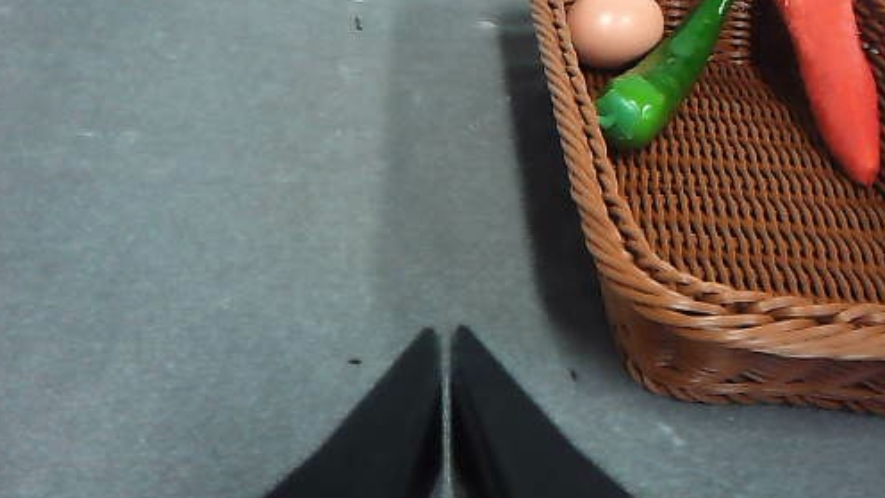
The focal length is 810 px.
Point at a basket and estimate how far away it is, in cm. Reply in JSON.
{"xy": [755, 315], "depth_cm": 21.6}
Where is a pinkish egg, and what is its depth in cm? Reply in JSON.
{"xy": [616, 25], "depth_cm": 42.1}
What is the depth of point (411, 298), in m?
0.298
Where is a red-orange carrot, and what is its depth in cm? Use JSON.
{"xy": [827, 56], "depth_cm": 40.3}
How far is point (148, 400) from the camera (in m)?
0.248
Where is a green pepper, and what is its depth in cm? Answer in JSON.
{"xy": [669, 65], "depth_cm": 39.2}
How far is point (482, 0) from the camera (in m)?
0.531
